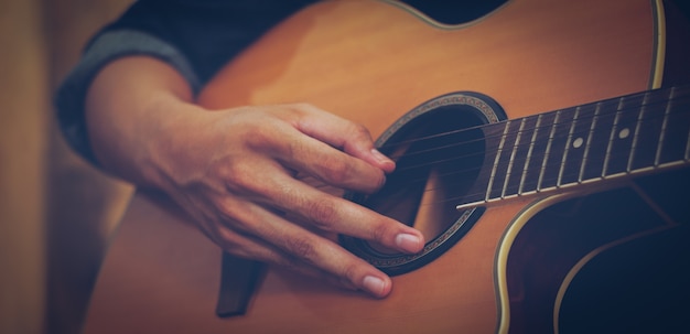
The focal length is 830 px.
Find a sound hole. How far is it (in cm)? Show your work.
Location: (427, 182)
Opposite edges: (389, 272), (460, 105)
Apparent size = sqrt((460 - 389)**2 + (272 - 105)**2) = 181 px
True size ~ 11.0 cm
Distance = focal length * true size / apparent size = 830 * 11.0 / 181 = 50.4 cm
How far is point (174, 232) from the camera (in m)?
0.608
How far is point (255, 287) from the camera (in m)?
0.543
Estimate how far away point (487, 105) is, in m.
0.491
